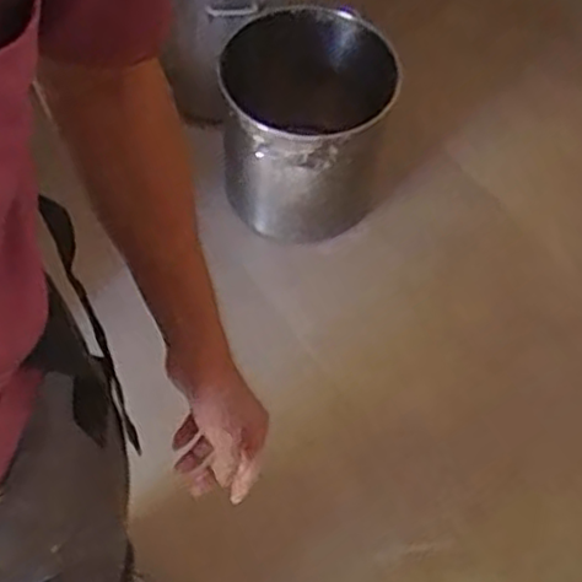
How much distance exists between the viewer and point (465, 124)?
6.385ft

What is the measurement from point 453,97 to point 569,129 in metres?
0.300

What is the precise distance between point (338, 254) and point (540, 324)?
45.5cm

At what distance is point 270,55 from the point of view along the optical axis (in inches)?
63.77

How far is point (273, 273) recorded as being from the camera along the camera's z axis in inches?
66.90

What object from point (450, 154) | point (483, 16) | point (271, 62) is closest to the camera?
point (271, 62)

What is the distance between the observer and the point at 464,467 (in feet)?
5.053

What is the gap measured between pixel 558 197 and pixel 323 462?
2.858 feet

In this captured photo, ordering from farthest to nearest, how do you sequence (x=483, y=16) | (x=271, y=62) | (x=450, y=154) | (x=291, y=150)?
(x=483, y=16), (x=450, y=154), (x=271, y=62), (x=291, y=150)

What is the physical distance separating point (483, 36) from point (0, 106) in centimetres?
199.8

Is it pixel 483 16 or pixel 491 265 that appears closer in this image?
pixel 491 265

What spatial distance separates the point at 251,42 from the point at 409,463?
2.908 ft

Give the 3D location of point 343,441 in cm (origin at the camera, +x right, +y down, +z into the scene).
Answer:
(10.0, 28.8, 154.6)

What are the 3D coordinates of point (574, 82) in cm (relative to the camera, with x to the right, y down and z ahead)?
(72.7, -53.5, 209.2)

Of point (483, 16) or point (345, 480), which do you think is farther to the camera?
point (483, 16)

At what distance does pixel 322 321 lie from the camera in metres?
1.669

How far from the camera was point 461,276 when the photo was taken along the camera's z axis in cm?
174.5

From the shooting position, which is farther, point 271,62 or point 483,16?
point 483,16

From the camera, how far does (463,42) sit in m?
2.076

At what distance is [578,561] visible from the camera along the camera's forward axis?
1437 mm

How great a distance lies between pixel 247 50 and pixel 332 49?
0.556ft

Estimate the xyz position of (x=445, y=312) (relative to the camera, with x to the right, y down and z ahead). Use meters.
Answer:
(0.322, 0.045, 1.697)

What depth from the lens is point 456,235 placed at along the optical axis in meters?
1.791
